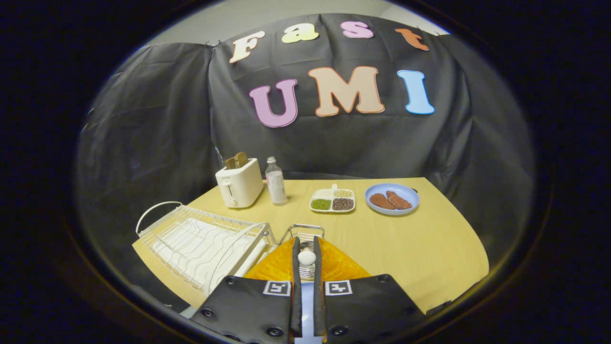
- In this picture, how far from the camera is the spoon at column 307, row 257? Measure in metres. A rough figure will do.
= 0.10
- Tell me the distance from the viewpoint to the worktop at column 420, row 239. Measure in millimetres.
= 303
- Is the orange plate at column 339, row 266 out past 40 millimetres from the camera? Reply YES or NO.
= YES
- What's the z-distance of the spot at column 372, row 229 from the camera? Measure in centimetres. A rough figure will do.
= 39
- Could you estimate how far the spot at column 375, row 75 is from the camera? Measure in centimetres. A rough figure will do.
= 55
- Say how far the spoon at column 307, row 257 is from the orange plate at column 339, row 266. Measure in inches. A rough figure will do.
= 1
